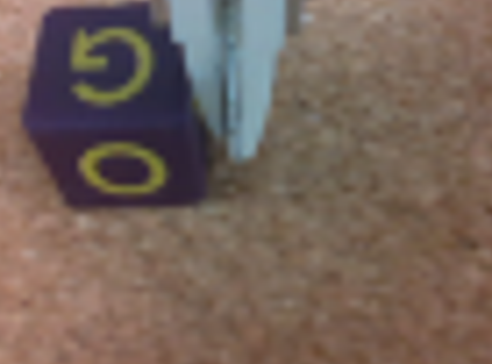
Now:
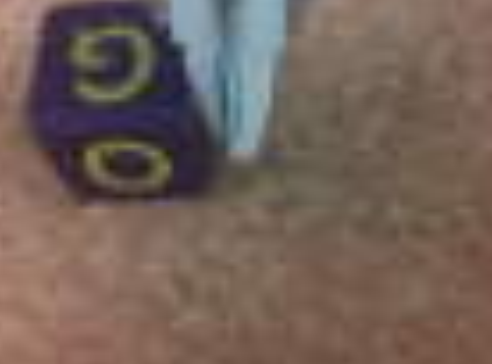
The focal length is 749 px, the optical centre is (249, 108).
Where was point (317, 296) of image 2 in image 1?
out of view
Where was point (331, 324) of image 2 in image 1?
out of view
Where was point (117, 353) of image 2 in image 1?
out of view
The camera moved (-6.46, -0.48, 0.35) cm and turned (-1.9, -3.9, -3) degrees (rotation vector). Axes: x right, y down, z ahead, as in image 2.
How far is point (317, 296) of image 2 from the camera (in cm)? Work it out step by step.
In image 1: out of view, so can't triangulate
Depth ≈ 17.1 cm
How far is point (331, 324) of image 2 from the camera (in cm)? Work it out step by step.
In image 1: out of view, so can't triangulate
Depth ≈ 16.8 cm
